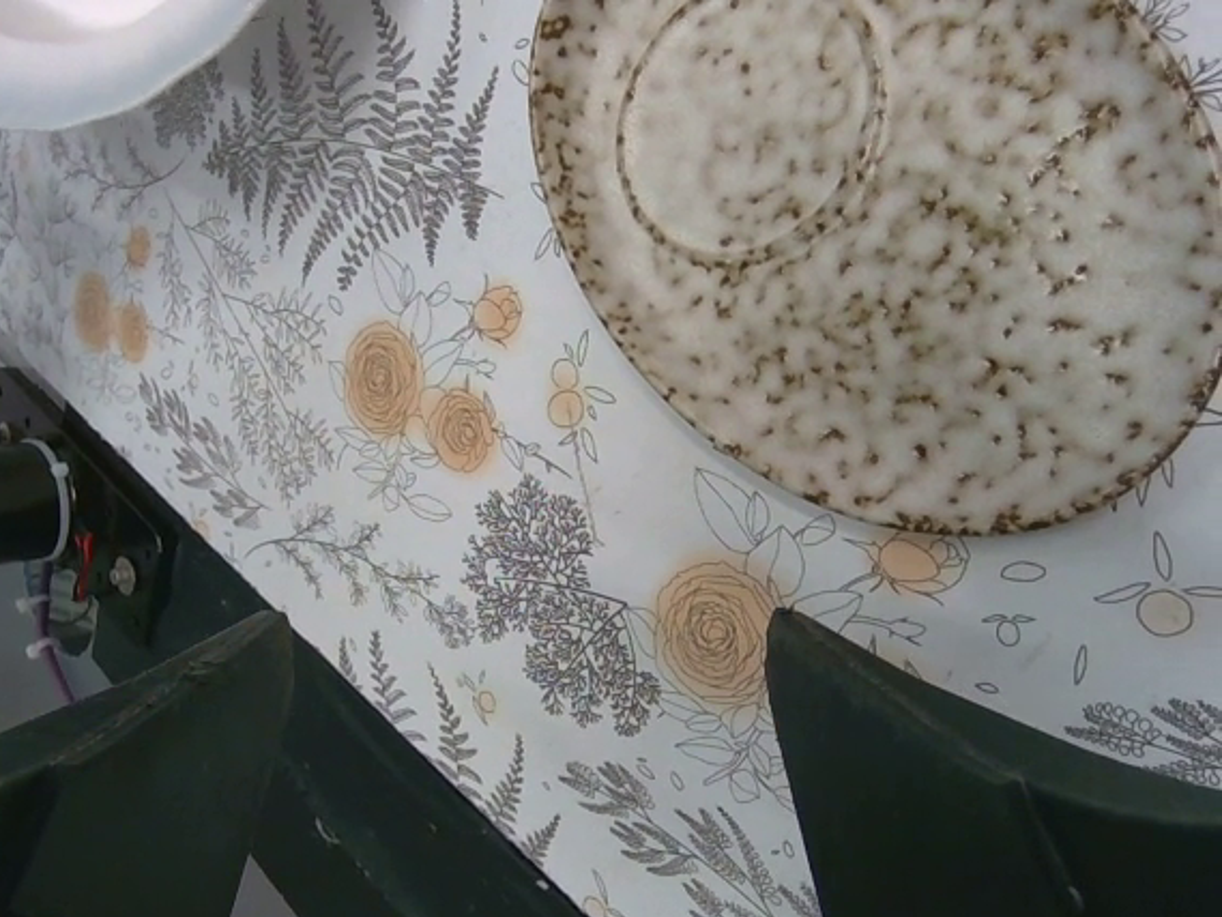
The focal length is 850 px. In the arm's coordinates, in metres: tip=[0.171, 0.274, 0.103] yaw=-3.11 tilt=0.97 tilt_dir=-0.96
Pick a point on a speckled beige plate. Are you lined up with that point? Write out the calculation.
Speckled beige plate: at (900, 241)
Spot straight below the gripper: (748, 569)
Offset right in the image: about 0.036 m
Offset up in the image: about 0.077 m
Image right, in the arm's axes = (cos(yaw), sin(yaw)) = (cos(-3.11), sin(-3.11)) = (-1.000, -0.032)
Image up, in the arm's axes = (-sin(yaw), cos(yaw)) = (0.032, -1.000)
Move = offset right * image right + offset up * image up = 0.036 * (-1.000, -0.032) + 0.077 * (0.032, -1.000) = (-0.034, -0.078) m
Goal = tip + move = (0.171, 0.274) + (-0.034, -0.078) = (0.137, 0.196) m
Length of the move = sqrt((-0.034)^2 + (-0.078)^2) = 0.085 m
Lined up (within 0.02 m)? 0.085 >= 0.02, so no
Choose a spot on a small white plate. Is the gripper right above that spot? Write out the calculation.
Small white plate: at (59, 63)
Spot straight below the gripper: (748, 569)
Offset right in the image: about -0.179 m
Offset up in the image: about 0.143 m
Image right, in the arm's axes = (cos(yaw), sin(yaw)) = (cos(-3.11), sin(-3.11)) = (-1.000, -0.032)
Image up, in the arm's axes = (-sin(yaw), cos(yaw)) = (0.032, -1.000)
Move = offset right * image right + offset up * image up = -0.179 * (-1.000, -0.032) + 0.143 * (0.032, -1.000) = (0.184, -0.137) m
Goal = tip + move = (0.171, 0.274) + (0.184, -0.137) = (0.355, 0.137) m
Length of the move = sqrt(0.184^2 + (-0.137)^2) = 0.229 m
Lined up (within 0.02 m)? 0.229 >= 0.02, so no
